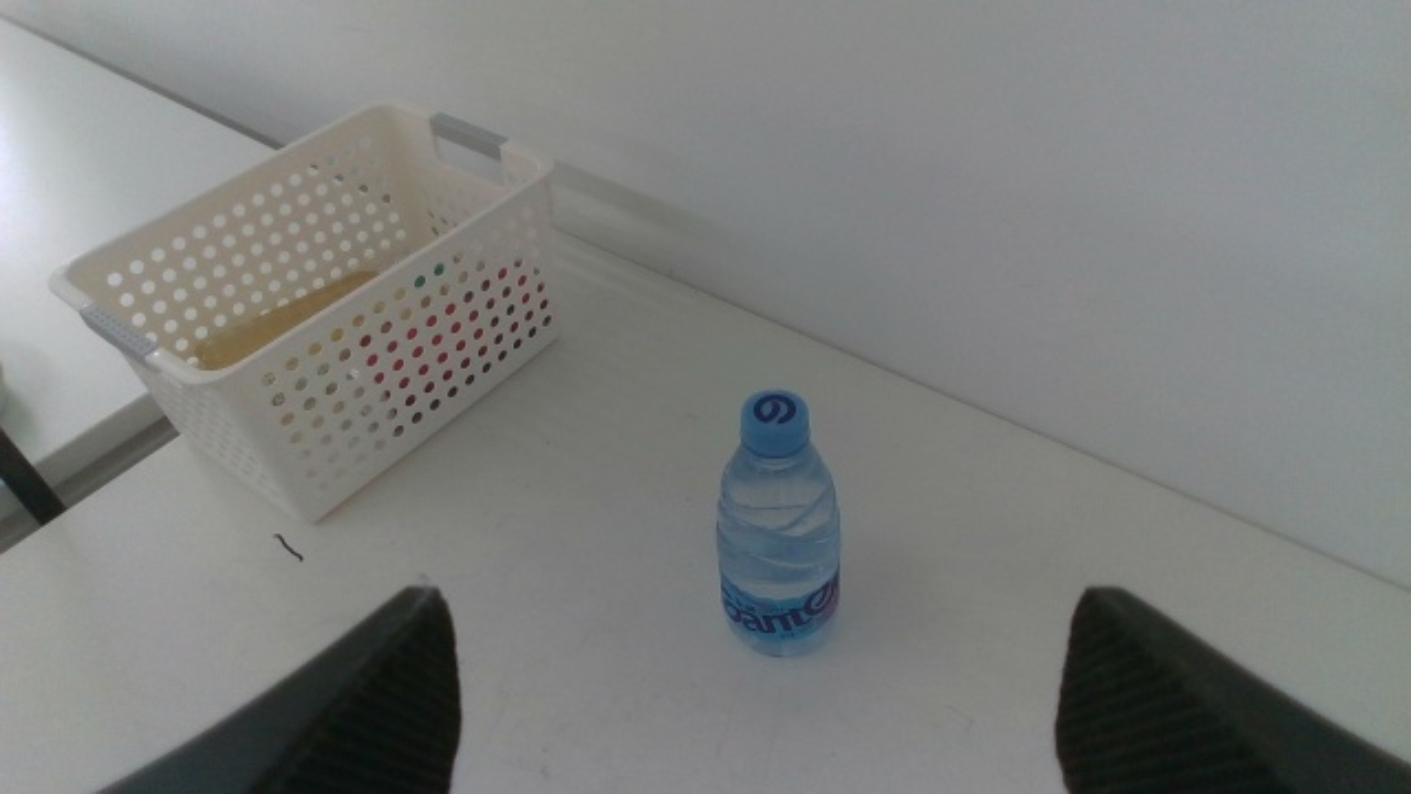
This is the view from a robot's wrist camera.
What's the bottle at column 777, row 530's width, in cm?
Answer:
5.9 cm.
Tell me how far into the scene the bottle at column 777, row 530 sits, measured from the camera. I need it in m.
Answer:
0.467 m.
